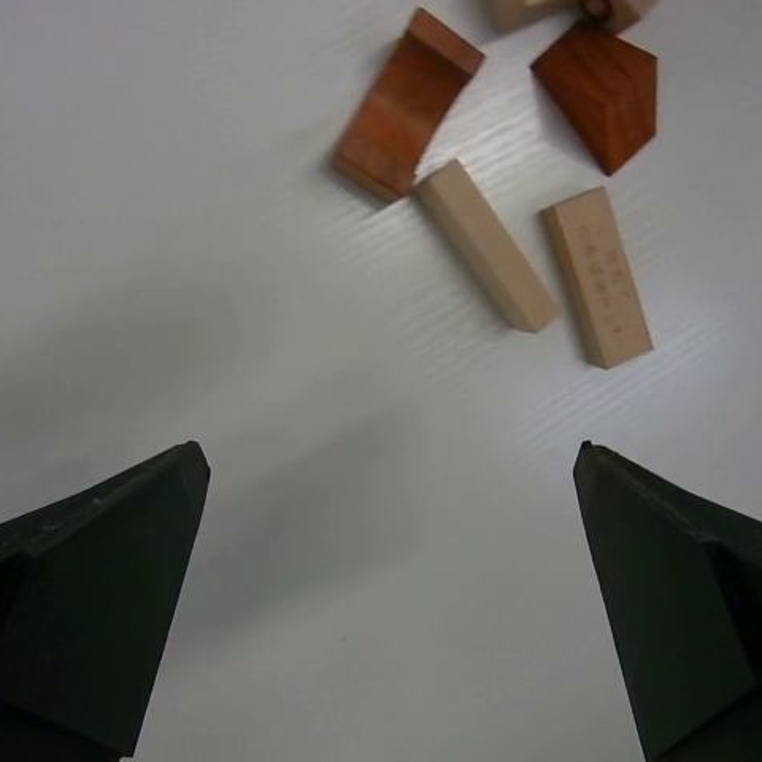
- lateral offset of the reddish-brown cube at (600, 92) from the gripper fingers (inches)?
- right by 3.1in
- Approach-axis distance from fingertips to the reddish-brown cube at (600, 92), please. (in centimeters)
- around 15.5cm
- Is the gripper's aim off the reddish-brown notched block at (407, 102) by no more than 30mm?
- yes
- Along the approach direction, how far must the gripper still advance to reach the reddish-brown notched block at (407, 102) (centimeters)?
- around 15.3cm
